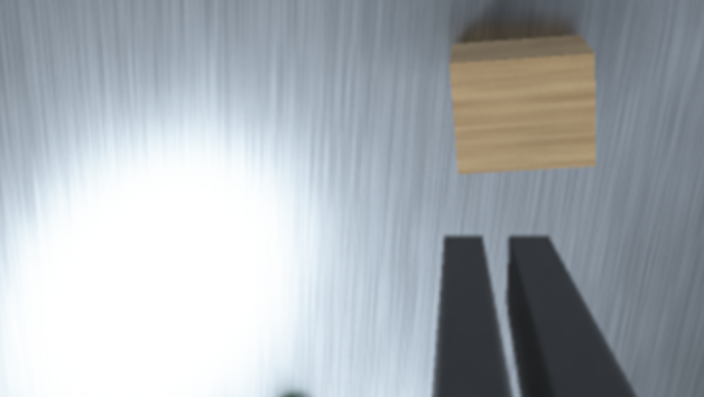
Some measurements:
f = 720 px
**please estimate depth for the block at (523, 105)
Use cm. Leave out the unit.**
16.8

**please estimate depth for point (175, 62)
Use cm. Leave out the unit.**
20.3

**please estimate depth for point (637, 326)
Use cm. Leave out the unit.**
21.3

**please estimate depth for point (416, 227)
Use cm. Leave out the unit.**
21.2

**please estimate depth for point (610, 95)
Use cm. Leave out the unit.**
18.7

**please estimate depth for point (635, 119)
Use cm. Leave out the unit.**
18.8

